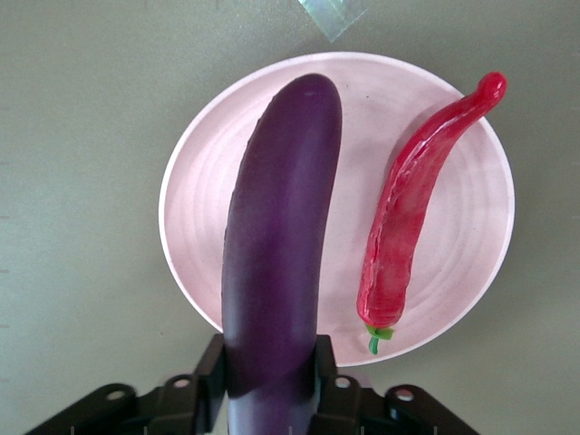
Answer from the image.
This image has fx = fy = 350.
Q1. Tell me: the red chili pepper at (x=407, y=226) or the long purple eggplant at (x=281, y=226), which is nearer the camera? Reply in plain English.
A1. The long purple eggplant is nearer.

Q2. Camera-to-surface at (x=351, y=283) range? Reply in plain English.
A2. I'd say 23.3 centimeters.

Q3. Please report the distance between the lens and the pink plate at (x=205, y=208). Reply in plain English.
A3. The depth is 21.0 centimeters.

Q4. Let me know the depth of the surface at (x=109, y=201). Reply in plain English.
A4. 22.1 centimeters, roughly.

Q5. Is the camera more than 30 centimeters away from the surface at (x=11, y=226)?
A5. no

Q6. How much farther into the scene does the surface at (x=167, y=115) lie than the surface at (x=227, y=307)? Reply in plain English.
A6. Roughly 6.1 centimeters.

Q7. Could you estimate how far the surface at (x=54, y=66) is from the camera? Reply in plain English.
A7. Around 18.6 centimeters.

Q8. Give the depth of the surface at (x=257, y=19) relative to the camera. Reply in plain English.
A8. Close to 17.3 centimeters.

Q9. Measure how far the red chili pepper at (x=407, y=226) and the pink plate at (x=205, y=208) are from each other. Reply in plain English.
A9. Just about 11.7 centimeters.

